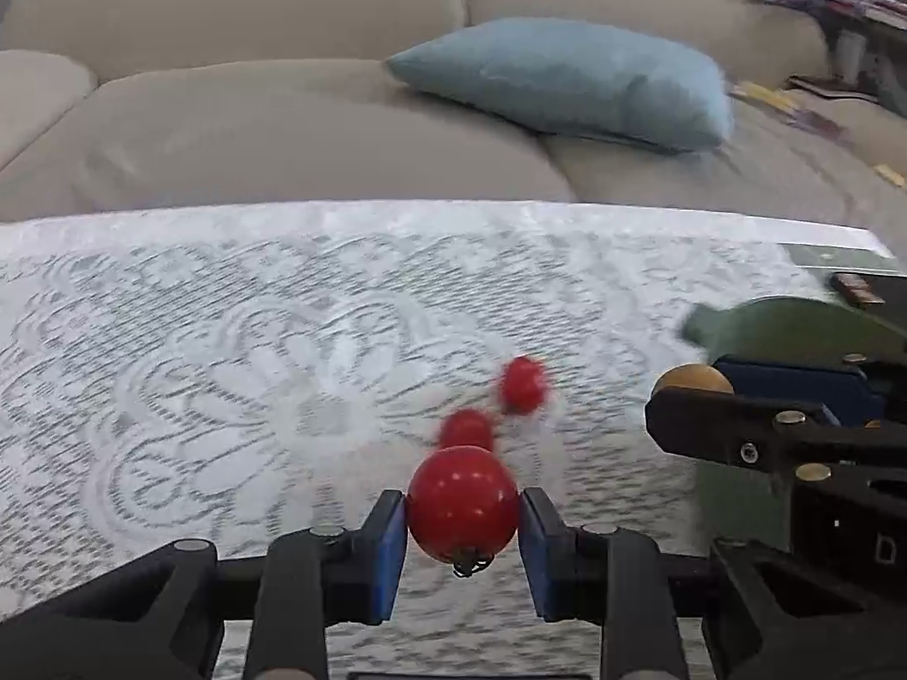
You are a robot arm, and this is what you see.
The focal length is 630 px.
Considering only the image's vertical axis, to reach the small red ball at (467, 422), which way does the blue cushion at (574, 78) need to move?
Down.
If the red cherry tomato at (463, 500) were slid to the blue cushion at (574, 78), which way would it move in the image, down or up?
Up.
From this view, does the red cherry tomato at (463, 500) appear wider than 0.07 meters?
No.
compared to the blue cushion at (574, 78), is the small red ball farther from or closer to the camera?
Closer.
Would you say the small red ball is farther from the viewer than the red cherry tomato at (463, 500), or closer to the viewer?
Farther.
